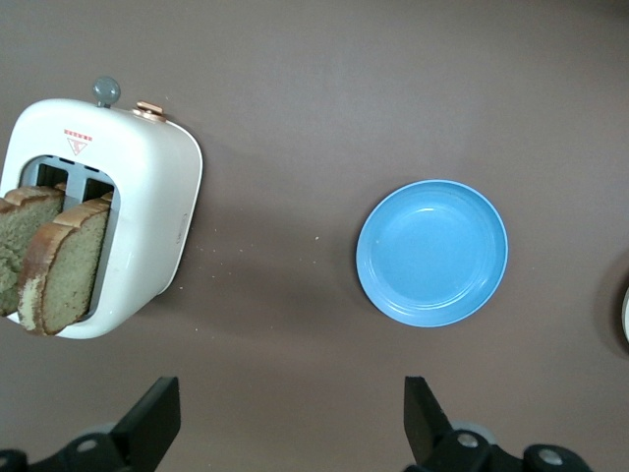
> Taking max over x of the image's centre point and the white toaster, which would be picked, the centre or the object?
the centre
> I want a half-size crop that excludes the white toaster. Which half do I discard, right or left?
left
